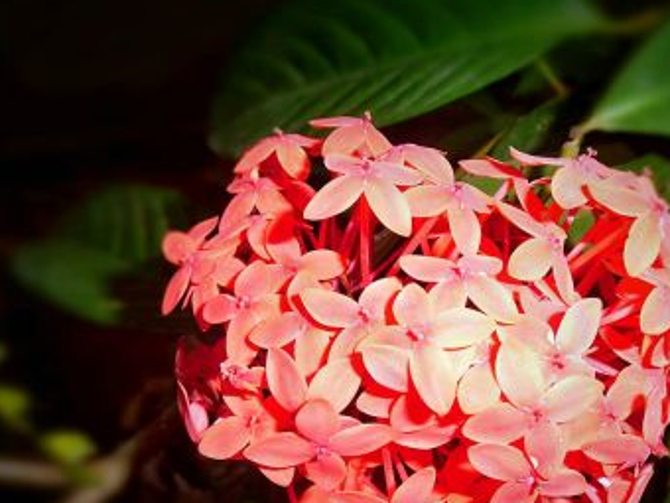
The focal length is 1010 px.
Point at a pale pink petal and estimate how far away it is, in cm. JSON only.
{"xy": [432, 377], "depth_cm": 18.3}
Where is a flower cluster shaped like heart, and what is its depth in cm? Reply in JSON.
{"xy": [438, 354], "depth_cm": 18.5}
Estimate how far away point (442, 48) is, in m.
0.249
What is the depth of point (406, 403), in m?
0.189
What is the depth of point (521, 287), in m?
0.200
